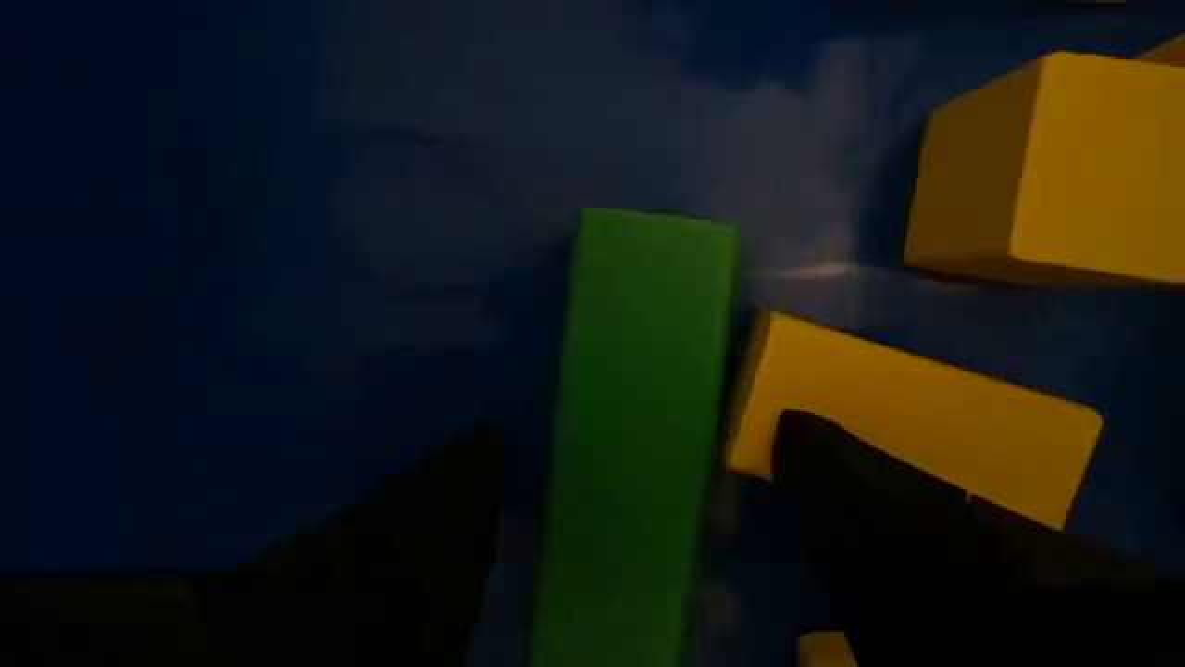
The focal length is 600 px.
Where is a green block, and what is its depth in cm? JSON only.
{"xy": [656, 260], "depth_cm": 10.2}
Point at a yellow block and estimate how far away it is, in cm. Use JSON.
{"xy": [1002, 438], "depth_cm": 10.1}
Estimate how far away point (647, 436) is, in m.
0.10
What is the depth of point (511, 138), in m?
0.11
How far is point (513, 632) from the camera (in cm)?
12.2
